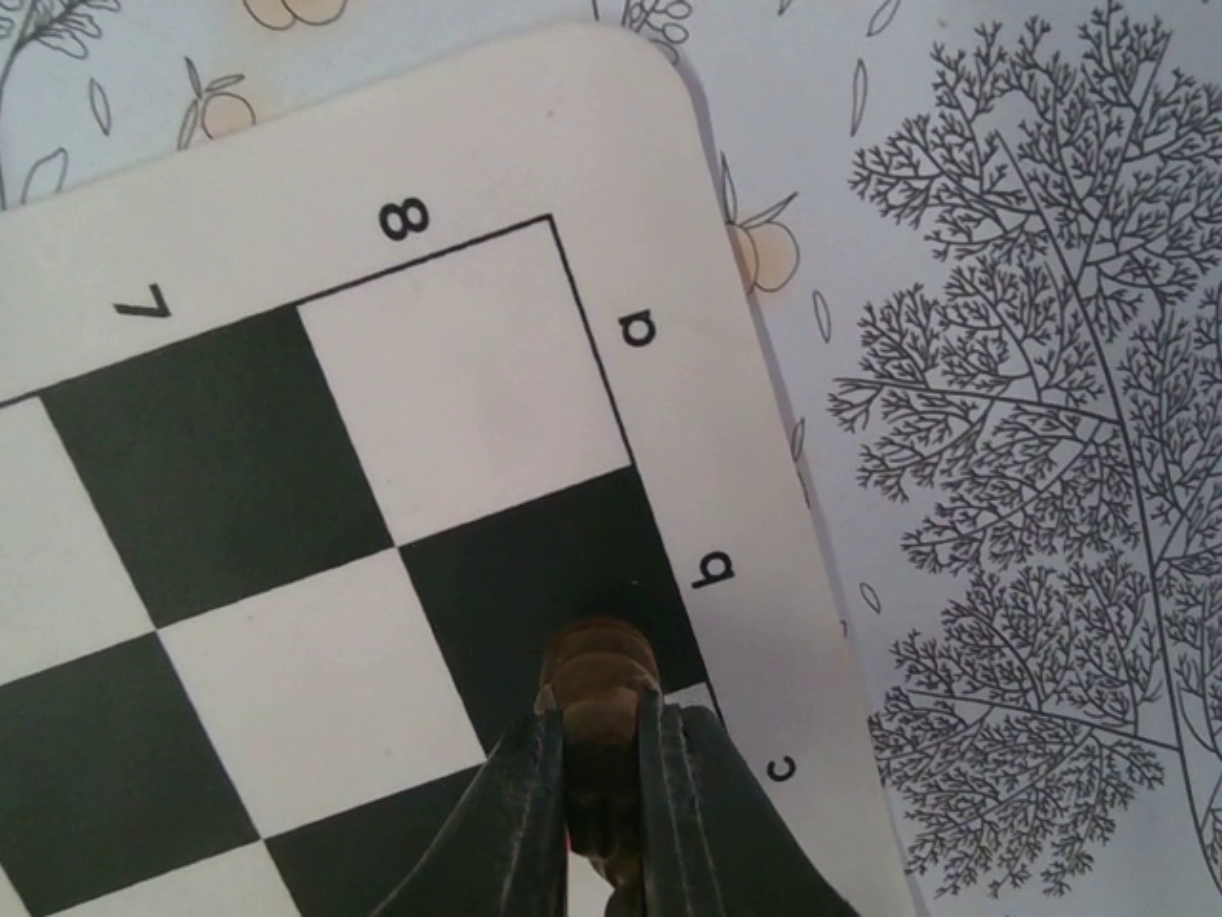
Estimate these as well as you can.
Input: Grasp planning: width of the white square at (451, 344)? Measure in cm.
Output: For the white square at (451, 344), the width is 3.6 cm.
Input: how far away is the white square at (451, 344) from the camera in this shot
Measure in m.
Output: In this image, the depth of the white square at (451, 344) is roughly 0.114 m.
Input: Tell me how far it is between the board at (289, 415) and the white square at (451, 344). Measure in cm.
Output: The segment joining the board at (289, 415) and the white square at (451, 344) has a length of 2.5 cm.
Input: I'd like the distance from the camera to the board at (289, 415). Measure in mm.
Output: The range from the camera to the board at (289, 415) is 114 mm.
